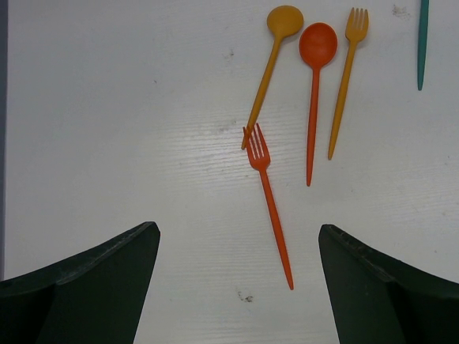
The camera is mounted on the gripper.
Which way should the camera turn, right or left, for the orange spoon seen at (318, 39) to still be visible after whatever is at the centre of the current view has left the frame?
Right
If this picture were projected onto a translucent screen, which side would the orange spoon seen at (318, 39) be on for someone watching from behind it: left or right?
Left
